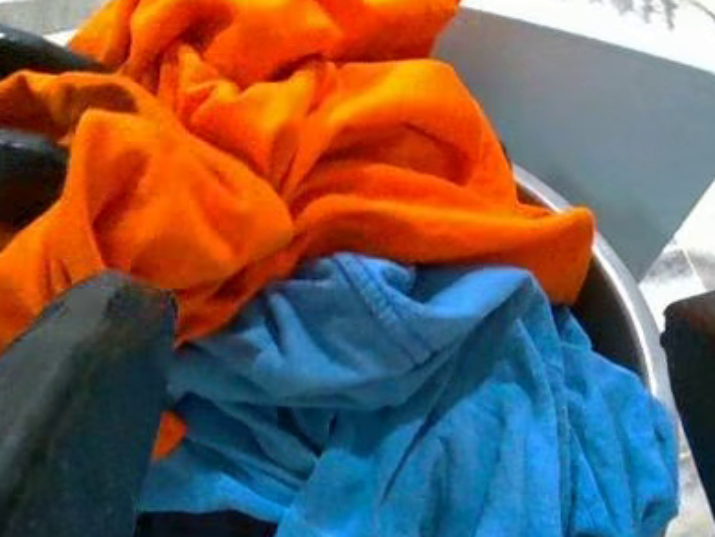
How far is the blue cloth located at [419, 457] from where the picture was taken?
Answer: 25.4 cm.
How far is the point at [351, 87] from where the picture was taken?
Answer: 25.7 cm.
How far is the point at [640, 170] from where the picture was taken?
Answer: 41.0 cm.
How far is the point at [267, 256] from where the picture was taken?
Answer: 23.1 cm.
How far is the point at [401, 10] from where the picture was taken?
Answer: 28.2 cm.
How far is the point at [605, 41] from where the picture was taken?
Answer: 36.7 cm.
